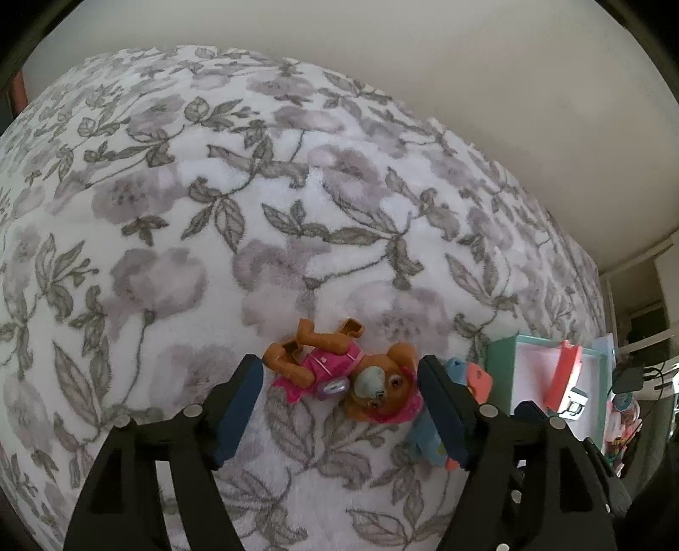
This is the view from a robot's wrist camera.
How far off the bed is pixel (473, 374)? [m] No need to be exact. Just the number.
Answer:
0.02
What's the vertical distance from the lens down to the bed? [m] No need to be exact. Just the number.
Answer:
0.14
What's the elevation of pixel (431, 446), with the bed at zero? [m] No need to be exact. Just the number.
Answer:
0.02
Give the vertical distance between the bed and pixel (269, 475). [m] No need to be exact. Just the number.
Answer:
0.00
